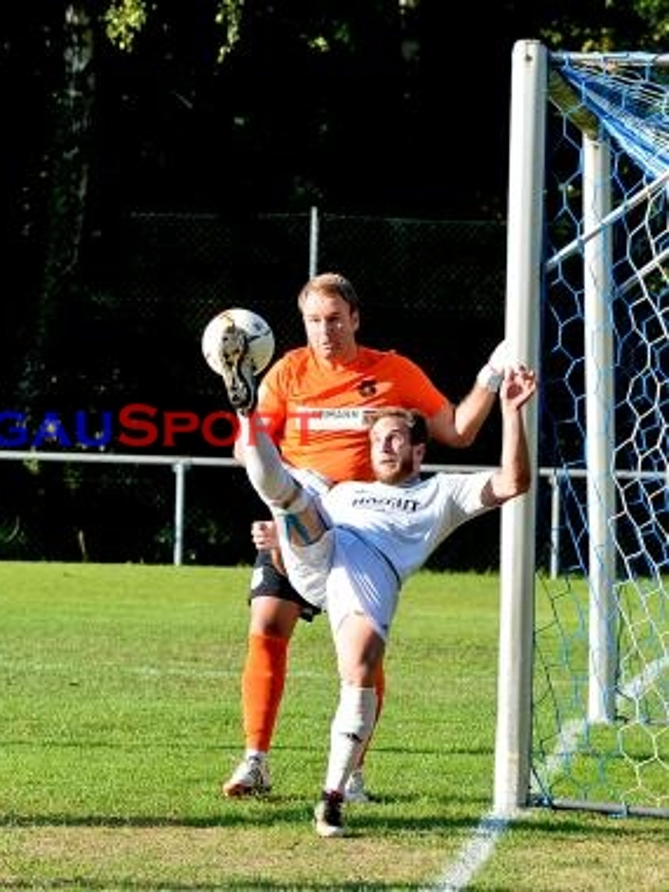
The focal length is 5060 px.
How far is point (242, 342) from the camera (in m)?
15.051
